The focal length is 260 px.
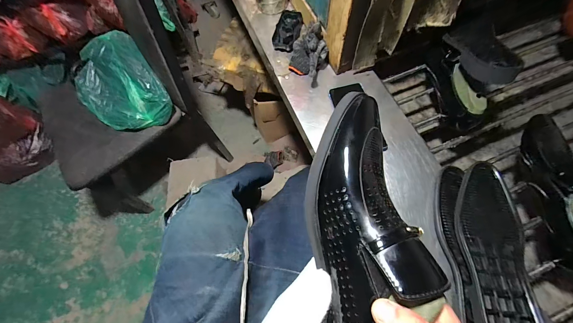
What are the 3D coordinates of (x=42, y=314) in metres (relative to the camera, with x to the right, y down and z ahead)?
(-0.941, 0.589, 0.987)

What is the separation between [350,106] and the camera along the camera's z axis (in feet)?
0.839

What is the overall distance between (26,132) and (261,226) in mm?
1387

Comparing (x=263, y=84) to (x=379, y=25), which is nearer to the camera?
(x=379, y=25)

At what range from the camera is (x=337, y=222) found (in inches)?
8.84

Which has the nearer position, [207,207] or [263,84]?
[207,207]

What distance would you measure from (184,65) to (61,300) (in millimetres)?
1149

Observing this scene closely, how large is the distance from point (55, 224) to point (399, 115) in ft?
4.708

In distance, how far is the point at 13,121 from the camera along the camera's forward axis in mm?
1114

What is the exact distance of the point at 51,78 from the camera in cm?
119.5

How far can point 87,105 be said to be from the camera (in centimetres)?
83.7

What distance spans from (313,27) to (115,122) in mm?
692

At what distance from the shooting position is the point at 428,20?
505 millimetres

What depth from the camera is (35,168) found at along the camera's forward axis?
4.065 feet

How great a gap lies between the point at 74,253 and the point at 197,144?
2.251 feet

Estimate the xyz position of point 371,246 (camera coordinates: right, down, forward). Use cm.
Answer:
(6.8, 6.7, 20.4)

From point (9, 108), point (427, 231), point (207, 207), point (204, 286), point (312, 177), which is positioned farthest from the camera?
point (9, 108)

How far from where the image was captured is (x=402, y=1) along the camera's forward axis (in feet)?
1.451

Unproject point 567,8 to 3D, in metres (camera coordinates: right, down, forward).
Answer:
(0.681, -0.370, 0.620)

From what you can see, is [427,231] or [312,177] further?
[427,231]

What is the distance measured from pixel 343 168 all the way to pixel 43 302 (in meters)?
1.374

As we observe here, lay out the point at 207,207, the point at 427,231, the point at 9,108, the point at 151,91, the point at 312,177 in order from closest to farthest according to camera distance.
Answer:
the point at 312,177
the point at 207,207
the point at 427,231
the point at 151,91
the point at 9,108

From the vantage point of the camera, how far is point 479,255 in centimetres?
40.0
